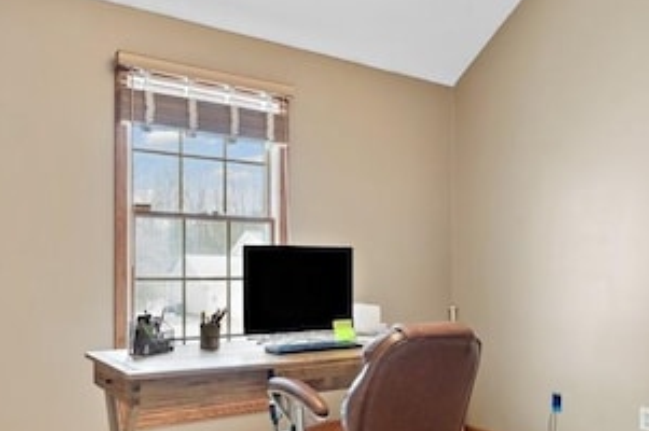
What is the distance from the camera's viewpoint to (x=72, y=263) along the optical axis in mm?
2853

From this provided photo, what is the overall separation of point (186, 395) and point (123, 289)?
101 cm

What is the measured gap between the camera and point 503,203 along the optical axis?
3929 millimetres

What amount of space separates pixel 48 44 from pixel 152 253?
1.08 meters

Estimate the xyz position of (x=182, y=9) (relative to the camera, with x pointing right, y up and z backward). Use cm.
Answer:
(-73, 104, -320)

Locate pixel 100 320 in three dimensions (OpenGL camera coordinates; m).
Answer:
(-1.07, -0.51, -2.91)

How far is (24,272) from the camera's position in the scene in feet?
8.97

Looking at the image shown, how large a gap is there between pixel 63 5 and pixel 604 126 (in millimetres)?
2796

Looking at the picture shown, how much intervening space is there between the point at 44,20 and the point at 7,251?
1.06 m

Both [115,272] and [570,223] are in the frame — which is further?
[570,223]

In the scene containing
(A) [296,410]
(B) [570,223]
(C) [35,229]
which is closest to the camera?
(A) [296,410]

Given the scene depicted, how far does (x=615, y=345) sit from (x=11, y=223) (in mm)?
3039

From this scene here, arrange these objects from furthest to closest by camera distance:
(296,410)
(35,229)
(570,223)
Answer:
(570,223)
(35,229)
(296,410)

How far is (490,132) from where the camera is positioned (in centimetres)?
406

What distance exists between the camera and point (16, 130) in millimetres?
2758

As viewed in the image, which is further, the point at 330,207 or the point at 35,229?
the point at 330,207

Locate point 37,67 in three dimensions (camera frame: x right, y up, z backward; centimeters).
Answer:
(-130, 66, -283)

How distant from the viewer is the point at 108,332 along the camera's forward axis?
2.93m

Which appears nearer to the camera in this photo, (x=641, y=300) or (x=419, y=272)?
(x=641, y=300)

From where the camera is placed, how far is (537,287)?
12.0ft

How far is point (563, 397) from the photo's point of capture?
11.4 ft

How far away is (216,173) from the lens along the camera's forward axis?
11.0 feet

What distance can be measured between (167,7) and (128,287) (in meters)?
1.42
